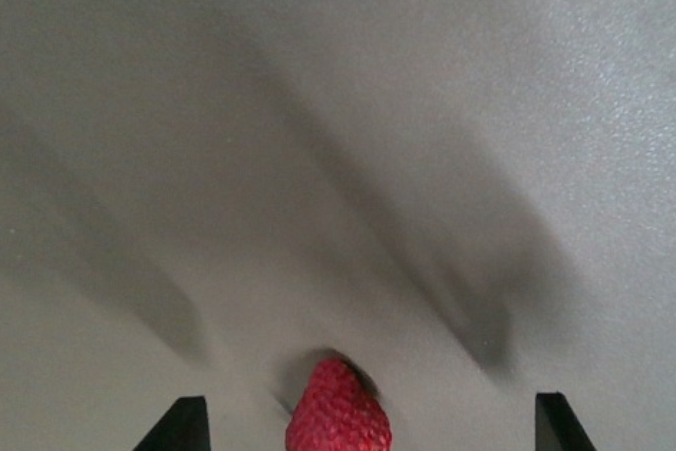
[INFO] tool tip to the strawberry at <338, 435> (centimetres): 2
